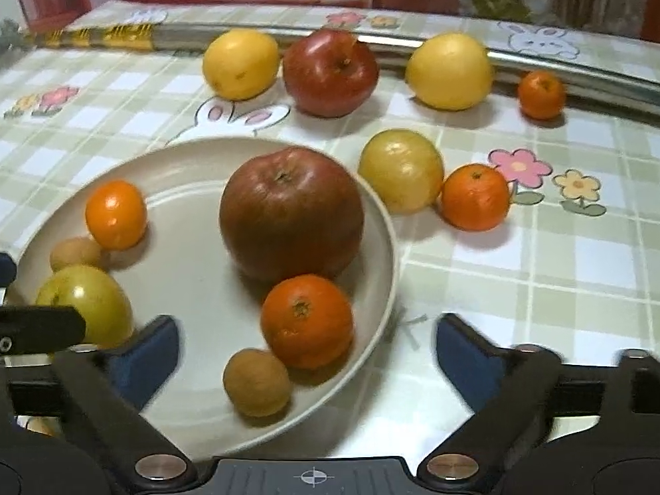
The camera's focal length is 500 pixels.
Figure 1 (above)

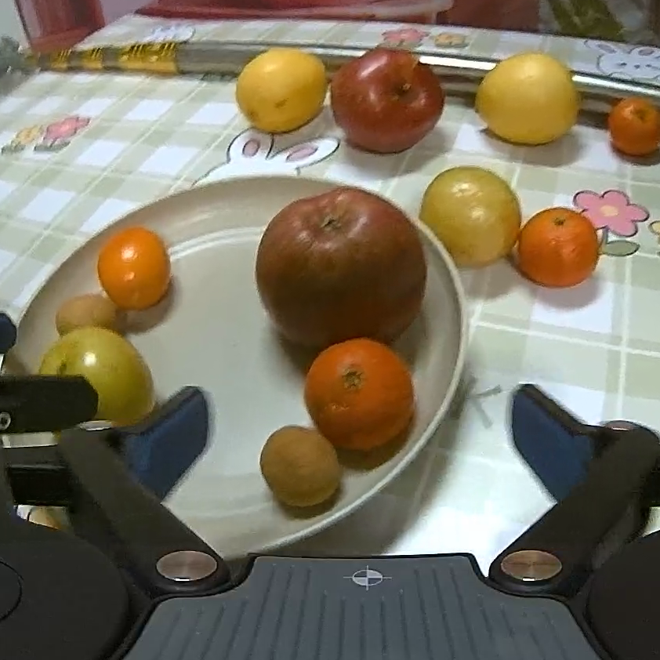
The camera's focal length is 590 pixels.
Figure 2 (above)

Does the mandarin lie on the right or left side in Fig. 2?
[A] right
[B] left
[A] right
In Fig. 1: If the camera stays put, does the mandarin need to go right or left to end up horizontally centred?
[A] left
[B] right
[A] left
